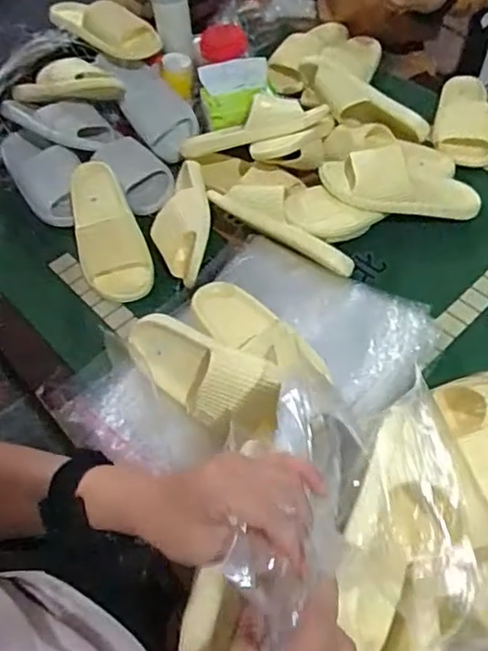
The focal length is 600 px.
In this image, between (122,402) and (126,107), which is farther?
(126,107)

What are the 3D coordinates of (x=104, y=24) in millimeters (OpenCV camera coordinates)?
(-243, -524, 1048)

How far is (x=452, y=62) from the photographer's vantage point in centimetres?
131.0

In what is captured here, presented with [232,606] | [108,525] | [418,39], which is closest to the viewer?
[108,525]

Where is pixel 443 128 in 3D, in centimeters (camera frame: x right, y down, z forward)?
(34.4, -33.9, 103.0)

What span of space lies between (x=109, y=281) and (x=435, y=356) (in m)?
0.477

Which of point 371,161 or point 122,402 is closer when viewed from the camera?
point 122,402

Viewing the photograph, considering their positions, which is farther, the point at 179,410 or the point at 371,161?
the point at 371,161

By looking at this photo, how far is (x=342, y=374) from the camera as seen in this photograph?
30.14 inches

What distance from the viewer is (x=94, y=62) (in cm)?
102.4

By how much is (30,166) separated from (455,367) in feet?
2.474

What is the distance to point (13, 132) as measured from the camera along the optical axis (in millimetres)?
1039

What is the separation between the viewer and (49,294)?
36.28 inches

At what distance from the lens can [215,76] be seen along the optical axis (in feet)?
3.360

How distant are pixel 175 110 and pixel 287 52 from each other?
0.297 metres

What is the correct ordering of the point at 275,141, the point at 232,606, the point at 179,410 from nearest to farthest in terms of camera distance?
the point at 232,606
the point at 179,410
the point at 275,141

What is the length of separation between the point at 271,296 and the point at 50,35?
0.618 meters

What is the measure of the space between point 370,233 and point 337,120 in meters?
0.234

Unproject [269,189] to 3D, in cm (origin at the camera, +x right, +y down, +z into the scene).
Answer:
(3.6, -19.5, 85.8)

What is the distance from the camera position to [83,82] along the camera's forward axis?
3.201 ft

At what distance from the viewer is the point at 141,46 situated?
1.040 m

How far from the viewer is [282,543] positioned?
0.349 m

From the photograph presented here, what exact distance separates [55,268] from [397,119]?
0.617m
